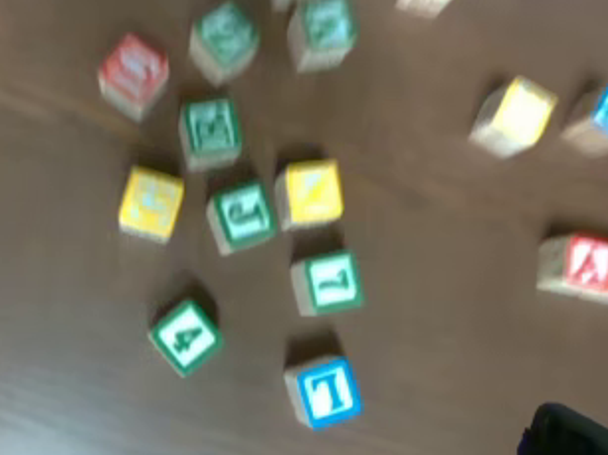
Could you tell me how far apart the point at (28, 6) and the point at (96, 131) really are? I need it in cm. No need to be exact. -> They're about 9 cm apart.
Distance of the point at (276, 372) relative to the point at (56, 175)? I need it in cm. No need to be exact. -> I'd say 18 cm.
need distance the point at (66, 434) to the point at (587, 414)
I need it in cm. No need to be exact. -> Roughly 32 cm in a straight line.
